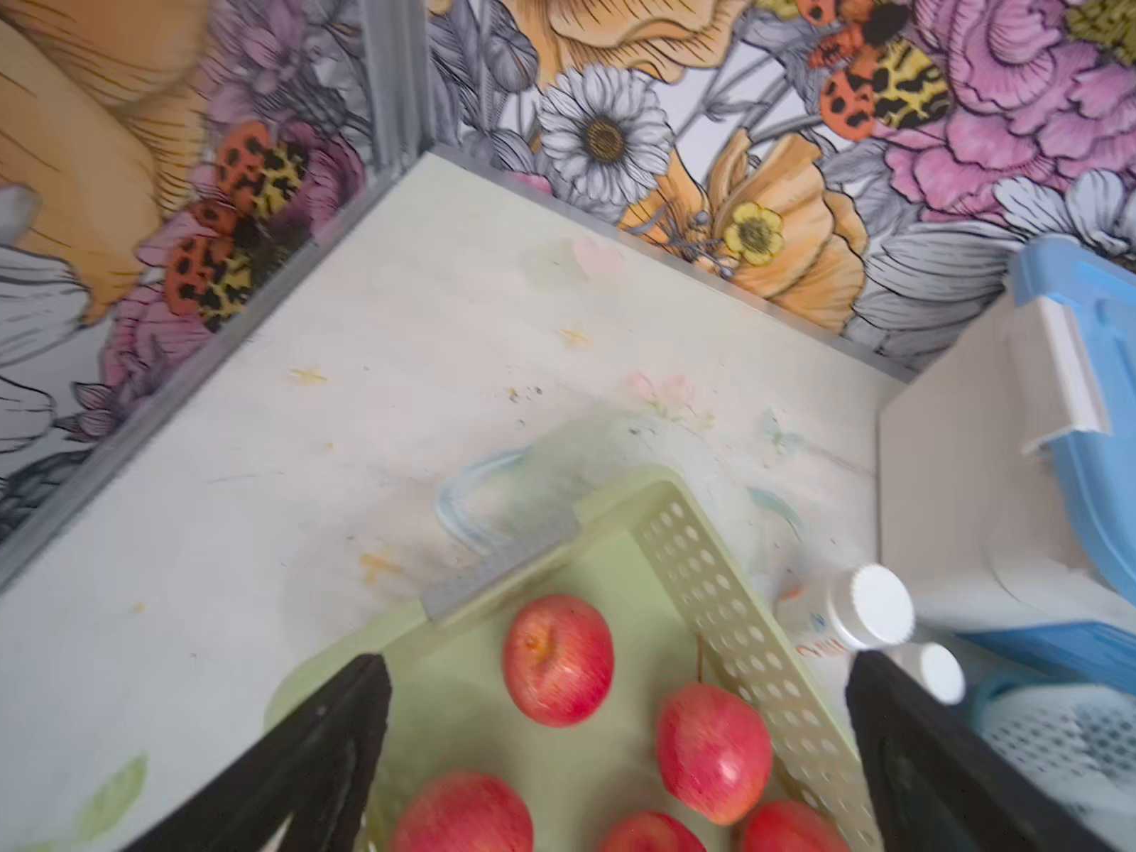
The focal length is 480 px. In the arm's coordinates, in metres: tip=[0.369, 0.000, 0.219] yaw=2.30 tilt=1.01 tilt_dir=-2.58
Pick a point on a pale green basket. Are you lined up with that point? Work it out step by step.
Pale green basket: pixel (641, 557)
Where the gripper would land if lowered straight down: (538, 695)
Offset right in the image ≈ 0.069 m
Offset up in the image ≈ 0.078 m
Image right, in the arm's axes = (cos(yaw), sin(yaw)) = (cos(2.30), sin(2.30)) = (-0.666, 0.746)
Image up, in the arm's axes = (-sin(yaw), cos(yaw)) = (-0.746, -0.666)
Move = offset right · image right + offset up · image up = 0.069 · (-0.666, 0.746) + 0.078 · (-0.746, -0.666) = (-0.104, 0.000) m
Target = tip + move = (0.369, 0.000) + (-0.104, 0.000) = (0.265, 0.000) m
Length of the move = √((-0.104)² + 0.000²) = 0.104 m
Lined up (within 0.02 m)? 0.104 ≥ 0.02, so no
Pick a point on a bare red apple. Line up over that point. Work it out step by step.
Bare red apple: pixel (712, 732)
Where the gripper would land if lowered straight down: (538, 695)
Offset right in the image ≈ 0.089 m
Offset up in the image ≈ -0.015 m
Image right, in the arm's axes = (cos(yaw), sin(yaw)) = (cos(2.30), sin(2.30)) = (-0.666, 0.746)
Image up, in the arm's axes = (-sin(yaw), cos(yaw)) = (-0.746, -0.666)
Move = offset right · image right + offset up · image up = 0.089 · (-0.666, 0.746) + (-0.015) · (-0.746, -0.666) = (-0.048, 0.076) m
Target = tip + move = (0.369, 0.000) + (-0.048, 0.076) = (0.321, 0.076) m
Length of the move = √((-0.048)² + 0.076²) = 0.090 m
Lined up before the move (within 0.02 m)? 0.090 ≥ 0.02, so no
